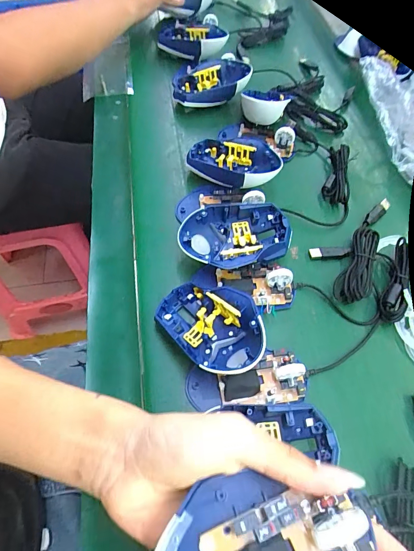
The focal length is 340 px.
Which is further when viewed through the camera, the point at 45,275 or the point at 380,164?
the point at 45,275

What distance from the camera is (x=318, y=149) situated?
48.0 centimetres

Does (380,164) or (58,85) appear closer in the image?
(380,164)

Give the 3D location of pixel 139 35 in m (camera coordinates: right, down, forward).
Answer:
(-0.112, -0.402, 0.565)

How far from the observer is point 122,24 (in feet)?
1.799

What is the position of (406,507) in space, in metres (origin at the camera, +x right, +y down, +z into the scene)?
(0.155, 0.181, 0.264)

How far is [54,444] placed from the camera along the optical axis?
0.211 m

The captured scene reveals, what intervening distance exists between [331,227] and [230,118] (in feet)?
0.732

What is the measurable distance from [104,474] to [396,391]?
0.892 ft

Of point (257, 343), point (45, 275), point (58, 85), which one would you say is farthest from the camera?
point (45, 275)

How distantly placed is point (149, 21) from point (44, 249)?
814mm

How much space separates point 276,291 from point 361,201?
8.89 inches

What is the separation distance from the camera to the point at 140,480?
0.626 ft

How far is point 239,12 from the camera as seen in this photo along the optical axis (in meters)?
0.685

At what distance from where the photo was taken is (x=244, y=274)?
365 mm

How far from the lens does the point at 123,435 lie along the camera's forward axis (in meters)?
0.199

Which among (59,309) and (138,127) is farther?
(59,309)

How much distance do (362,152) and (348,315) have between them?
0.266 metres

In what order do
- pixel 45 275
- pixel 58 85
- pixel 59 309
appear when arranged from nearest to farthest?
1. pixel 58 85
2. pixel 59 309
3. pixel 45 275

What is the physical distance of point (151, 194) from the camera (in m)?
0.430

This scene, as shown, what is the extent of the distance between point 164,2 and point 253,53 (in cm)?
17.7

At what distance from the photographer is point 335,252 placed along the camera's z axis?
0.392 metres

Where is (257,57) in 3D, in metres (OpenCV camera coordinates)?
(0.096, -0.416, 0.647)
